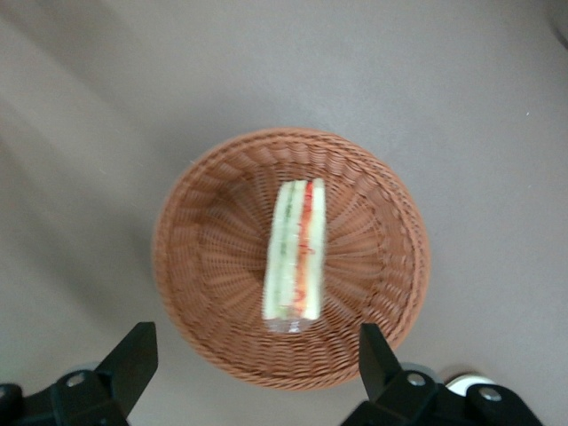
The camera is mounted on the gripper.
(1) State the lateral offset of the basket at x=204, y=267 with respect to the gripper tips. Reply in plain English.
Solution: 8 cm to the left to line up with the basket at x=204, y=267.
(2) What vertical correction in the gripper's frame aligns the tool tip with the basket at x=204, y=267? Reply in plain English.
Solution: The up/down offset of the basket at x=204, y=267 from the tool axis, in the gripper's own frame, is 5 cm down.
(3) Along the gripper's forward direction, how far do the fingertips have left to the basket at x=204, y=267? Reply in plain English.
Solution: It's 25 cm.
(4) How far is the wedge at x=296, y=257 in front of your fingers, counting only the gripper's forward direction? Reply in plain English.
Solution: Around 15 cm to go.
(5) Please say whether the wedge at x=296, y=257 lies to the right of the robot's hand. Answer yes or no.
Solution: Yes.
